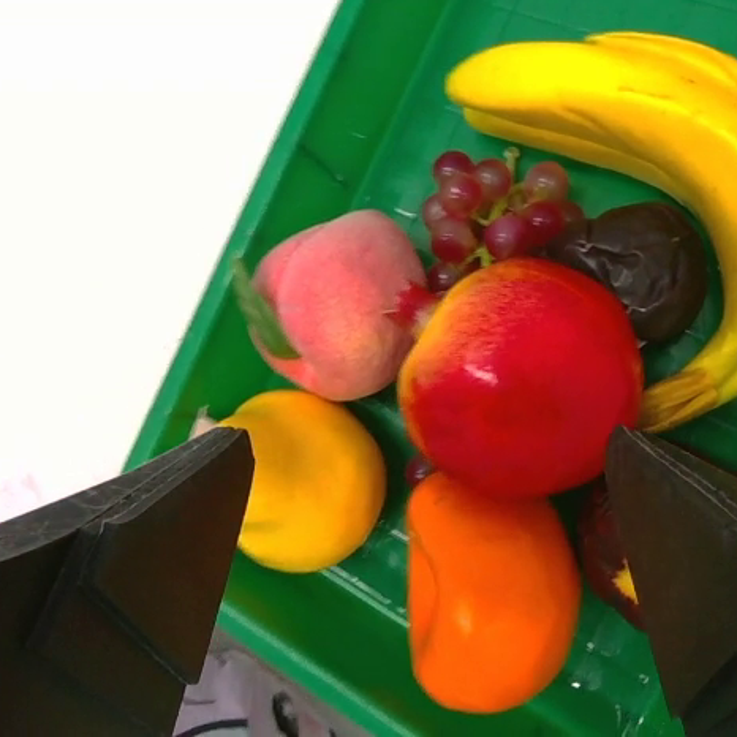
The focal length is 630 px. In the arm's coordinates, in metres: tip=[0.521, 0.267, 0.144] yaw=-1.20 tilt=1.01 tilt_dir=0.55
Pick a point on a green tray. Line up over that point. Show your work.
Green tray: pixel (386, 120)
Going straight down, the gripper lands at: (454, 433)
Offset right in the picture ≈ -0.052 m
Offset up in the picture ≈ 0.147 m
Picture right, in the arm's axes = (cos(yaw), sin(yaw)) = (cos(-1.20), sin(-1.20)) = (0.362, -0.932)
Picture up, in the arm's axes = (-sin(yaw), cos(yaw)) = (0.932, 0.362)
Move = offset right * picture right + offset up * picture up = -0.052 * (0.362, -0.932) + 0.147 * (0.932, 0.362) = (0.118, 0.102) m
Goal = tip + move = (0.521, 0.267) + (0.118, 0.102) = (0.639, 0.369) m
Distance to move = sqrt(0.118^2 + 0.102^2) = 0.156 m
Lined up to begin with (within 0.02 m)? 0.156 >= 0.02, so no
